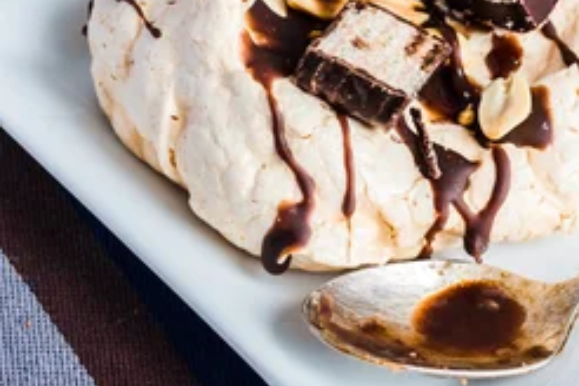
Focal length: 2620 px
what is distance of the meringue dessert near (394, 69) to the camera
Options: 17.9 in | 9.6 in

17.9 in

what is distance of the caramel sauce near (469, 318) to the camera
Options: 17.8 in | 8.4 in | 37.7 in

17.8 in

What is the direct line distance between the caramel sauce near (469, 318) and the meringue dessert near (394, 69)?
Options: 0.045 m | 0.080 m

0.045 m

